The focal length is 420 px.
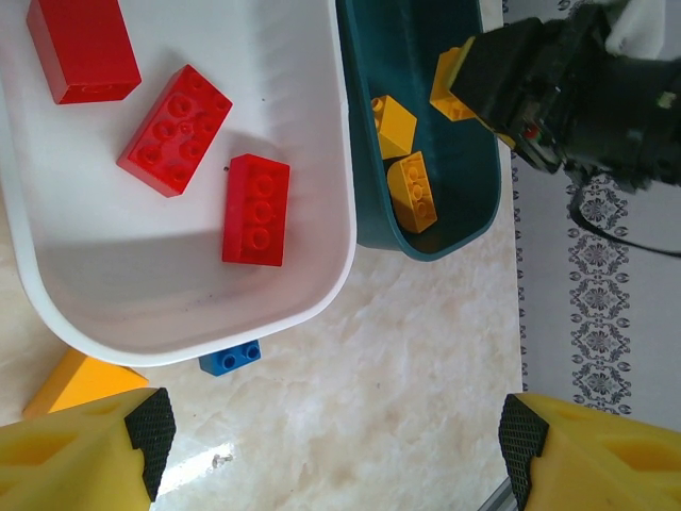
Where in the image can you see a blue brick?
(228, 357)

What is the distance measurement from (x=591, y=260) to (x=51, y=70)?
1.988 feet

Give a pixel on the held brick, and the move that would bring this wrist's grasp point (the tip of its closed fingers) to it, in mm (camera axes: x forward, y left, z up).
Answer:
(444, 79), offset (195, -76, 159)

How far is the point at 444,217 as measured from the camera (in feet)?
1.243

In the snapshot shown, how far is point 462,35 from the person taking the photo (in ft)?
1.160

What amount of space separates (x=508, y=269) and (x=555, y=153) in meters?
0.314

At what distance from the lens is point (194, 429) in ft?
0.820

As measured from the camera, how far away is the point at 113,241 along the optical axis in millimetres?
215

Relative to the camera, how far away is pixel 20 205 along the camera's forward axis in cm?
13.7

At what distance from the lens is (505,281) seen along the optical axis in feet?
1.724

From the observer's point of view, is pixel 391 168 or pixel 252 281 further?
pixel 391 168

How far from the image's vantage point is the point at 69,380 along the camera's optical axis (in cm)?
17.9

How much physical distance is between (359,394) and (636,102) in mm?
269

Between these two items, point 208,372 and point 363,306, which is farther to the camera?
point 363,306

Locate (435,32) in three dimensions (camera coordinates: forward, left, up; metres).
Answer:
(0.367, -0.090, 0.200)

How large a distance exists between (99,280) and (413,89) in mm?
308

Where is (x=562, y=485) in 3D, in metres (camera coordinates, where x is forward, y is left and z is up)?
(0.071, -0.039, -0.039)

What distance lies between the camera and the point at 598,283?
0.554m

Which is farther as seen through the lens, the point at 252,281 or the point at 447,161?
the point at 447,161
